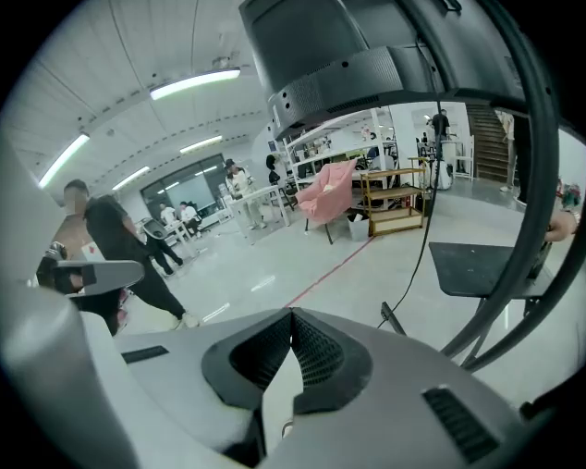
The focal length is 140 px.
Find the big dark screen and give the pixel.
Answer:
(348, 43)

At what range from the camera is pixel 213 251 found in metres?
2.591

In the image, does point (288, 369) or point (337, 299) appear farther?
point (337, 299)

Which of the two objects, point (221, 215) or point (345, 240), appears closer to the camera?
point (345, 240)

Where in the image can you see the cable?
[423, 243]

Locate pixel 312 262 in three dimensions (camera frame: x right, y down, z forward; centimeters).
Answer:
(21.0, 29.3, 144.5)

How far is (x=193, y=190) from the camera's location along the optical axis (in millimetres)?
4254

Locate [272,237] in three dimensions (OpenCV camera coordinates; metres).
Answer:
(-0.353, 0.047, 2.346)

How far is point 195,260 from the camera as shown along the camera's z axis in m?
2.446

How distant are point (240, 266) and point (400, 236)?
6.567ft

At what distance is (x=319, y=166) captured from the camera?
134.12 inches

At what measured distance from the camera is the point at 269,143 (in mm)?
5034

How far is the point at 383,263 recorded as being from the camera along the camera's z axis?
1.117 metres

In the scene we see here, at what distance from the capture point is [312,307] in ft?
3.152

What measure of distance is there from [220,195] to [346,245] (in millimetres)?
4935

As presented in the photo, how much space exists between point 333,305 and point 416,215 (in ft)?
4.557

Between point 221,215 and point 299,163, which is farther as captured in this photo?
point 221,215

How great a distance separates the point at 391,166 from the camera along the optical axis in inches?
61.91

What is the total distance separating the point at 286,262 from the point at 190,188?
15.779 feet
